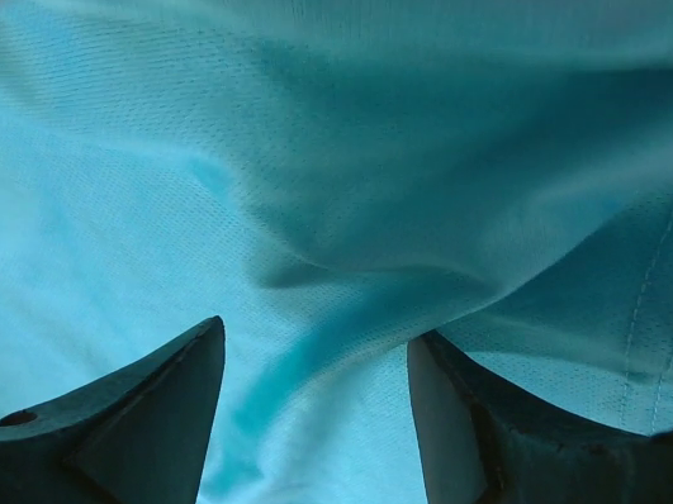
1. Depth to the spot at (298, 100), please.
116mm
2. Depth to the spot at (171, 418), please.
100mm
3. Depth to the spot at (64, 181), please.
164mm
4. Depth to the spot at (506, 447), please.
63mm
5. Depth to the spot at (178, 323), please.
181mm
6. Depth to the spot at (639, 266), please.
111mm
